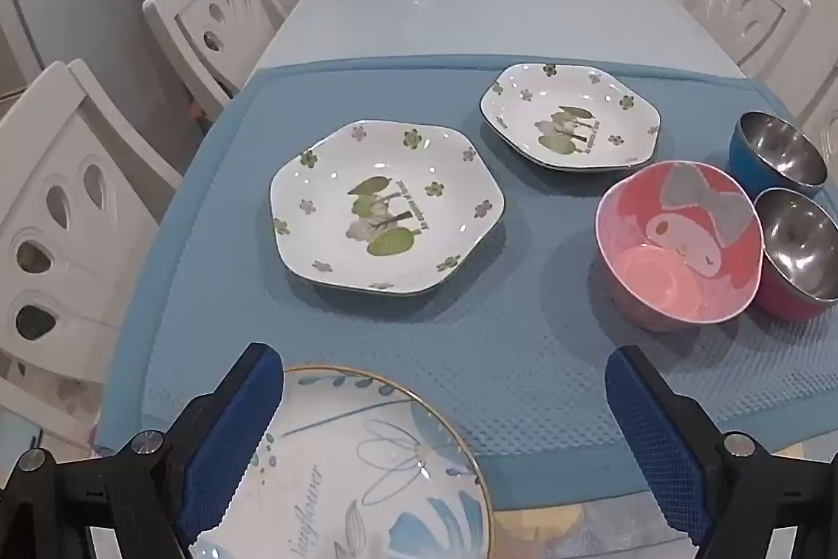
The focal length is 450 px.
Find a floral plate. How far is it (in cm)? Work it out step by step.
Pixel: (380, 208)
Edge pixels: (270, 194), (498, 220)
Span in pixels = √((498 − 270)² + (220 − 194)²) = 229 px
Actual span ≈ 18.9 cm
Depth = focal length × actual span / span in pixels = 450 × 18.9 / 229 = 37.1 cm
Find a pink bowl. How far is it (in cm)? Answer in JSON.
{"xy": [680, 241], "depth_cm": 34.5}
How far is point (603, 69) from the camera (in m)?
0.53
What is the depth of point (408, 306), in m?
0.33
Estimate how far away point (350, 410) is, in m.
0.26
